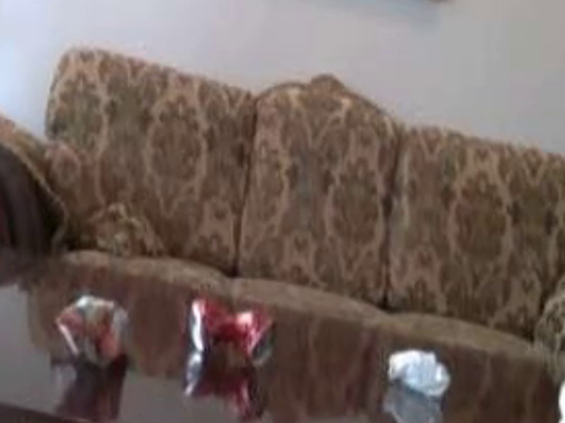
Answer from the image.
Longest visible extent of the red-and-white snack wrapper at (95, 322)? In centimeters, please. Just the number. 7
